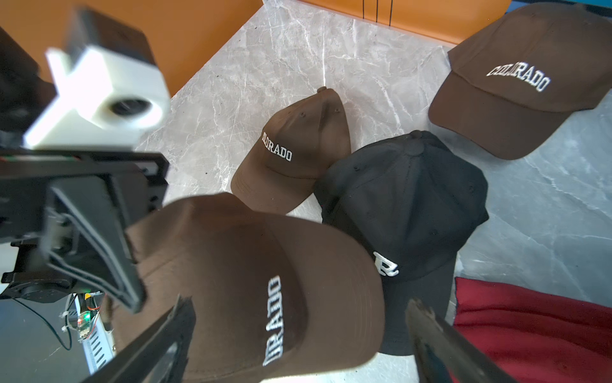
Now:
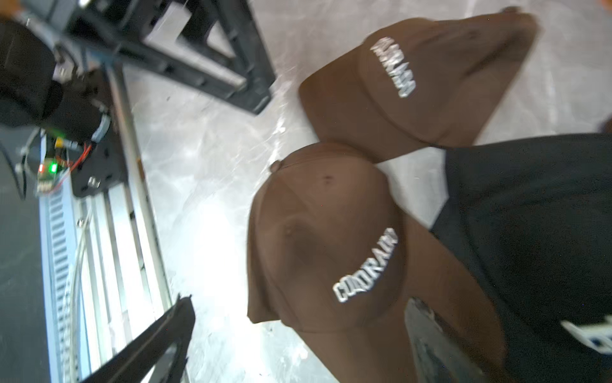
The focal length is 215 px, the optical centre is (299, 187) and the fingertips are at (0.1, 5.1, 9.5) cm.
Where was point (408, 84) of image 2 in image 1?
[287, 153]
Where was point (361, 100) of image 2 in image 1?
[268, 173]
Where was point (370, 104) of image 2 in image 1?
[274, 173]
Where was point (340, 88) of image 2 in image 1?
[254, 171]
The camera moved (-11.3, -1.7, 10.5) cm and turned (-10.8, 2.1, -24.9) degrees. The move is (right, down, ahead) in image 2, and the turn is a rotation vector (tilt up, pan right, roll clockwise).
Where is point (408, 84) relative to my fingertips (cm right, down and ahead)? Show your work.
In image 1: (287, 153)
Lens distortion: small
Without the rotation = (287, 153) rotated by (10.8, -2.1, 24.9) degrees = (304, 107)
Shift in x = 304 - 408 = -104 px
Pixels from centre = 304 - 299 = 5 px
Depth = (focal length * move right - pixels from centre * move ahead) / shift = (215 * (-11.3) - 5 * 10.5) / (-104) = (-2429.5 - 52.5) / (-104) = -2482 / (-104) = 23.9 cm
Right of the camera: about 12.2 cm
Down from the camera: about -10.7 cm
Offset = (right, down, depth) - fingertips = (12.2, -10.7, 23.9) - (0.1, 5.1, 9.5) = (12.1, -15.8, 14.4) cm
Is that point where the fingertips would close? no
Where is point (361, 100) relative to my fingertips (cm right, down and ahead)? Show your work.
In image 1: (268, 173)
Lens distortion: small
Without the rotation = (268, 173) rotated by (10.8, -2.1, 24.9) degrees = (277, 118)
Shift in x = 277 - 361 = -84 px
Pixels from centre = 277 - 299 = -22 px
Depth = (focal length * move right - pixels from centre * move ahead) / shift = (215 * (-11.3) - (-22) * 10.5) / (-84) = (-2429.5 - (-231)) / (-84) = -2198.5 / (-84) = 26.2 cm
Right of the camera: about 7.6 cm
Down from the camera: about -9.8 cm
Offset = (right, down, depth) - fingertips = (7.6, -9.8, 26.2) - (0.1, 5.1, 9.5) = (7.5, -14.9, 16.7) cm
Is that point where the fingertips would close? no
